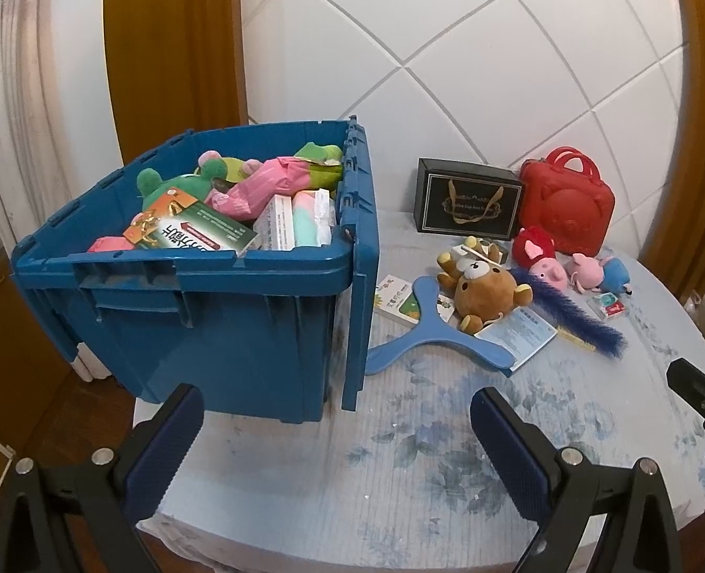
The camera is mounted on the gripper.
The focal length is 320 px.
Which has the lower depth value, the surface at x=497, y=329 or the surface at x=329, y=464? The surface at x=329, y=464
Now find how far the surface at x=494, y=180 is from the surface at x=529, y=325. 0.372 meters
Looking at this photo, what's the depth of the surface at x=529, y=325? 0.535 meters
How far does the camera sit from the surface at x=424, y=258? 0.724 meters
How far from the surface at x=419, y=188 is the surface at x=329, y=464? 0.684 meters
